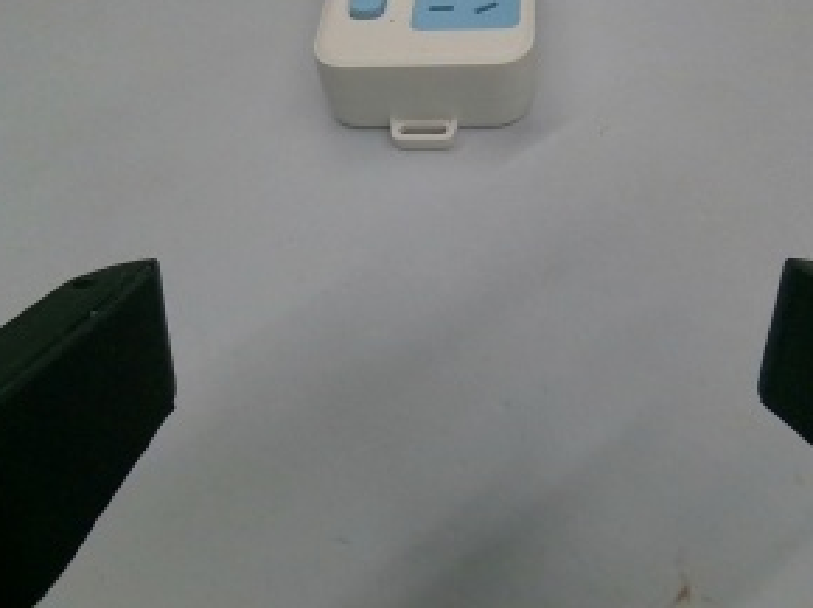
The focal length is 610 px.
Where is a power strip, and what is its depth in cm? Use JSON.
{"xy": [427, 32], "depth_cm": 19.1}
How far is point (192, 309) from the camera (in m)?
0.18
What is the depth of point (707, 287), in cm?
16.8
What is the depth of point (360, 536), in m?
0.15
